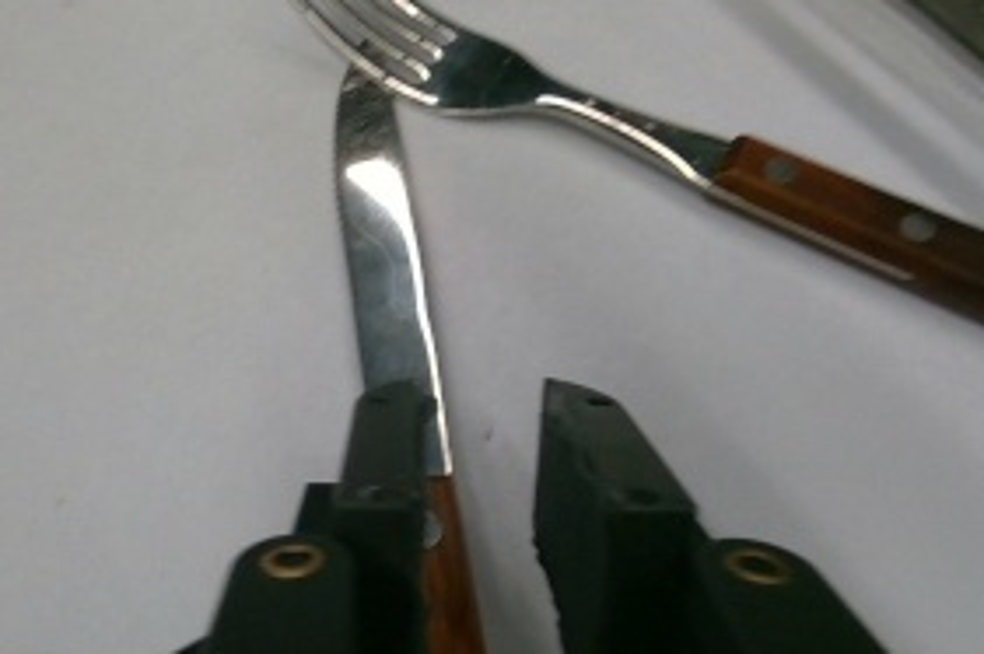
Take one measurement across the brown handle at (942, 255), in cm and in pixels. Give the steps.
Real size ≈ 1.5 cm
Opposite edges: (926, 294), (958, 220)
Apparent size = √((958 - 926)² + (294 - 220)²) = 81 px
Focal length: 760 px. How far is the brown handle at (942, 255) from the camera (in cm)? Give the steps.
Depth = focal length × real size / apparent size = 760 × 1.5 / 81 = 14.1 cm
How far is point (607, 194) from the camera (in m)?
0.16
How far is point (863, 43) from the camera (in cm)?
16.9
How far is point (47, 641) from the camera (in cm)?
12.8
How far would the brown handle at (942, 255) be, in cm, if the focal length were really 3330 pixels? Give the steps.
Depth = focal length × real size / apparent size = 3330 × 1.5 / 81 = 61.7 cm
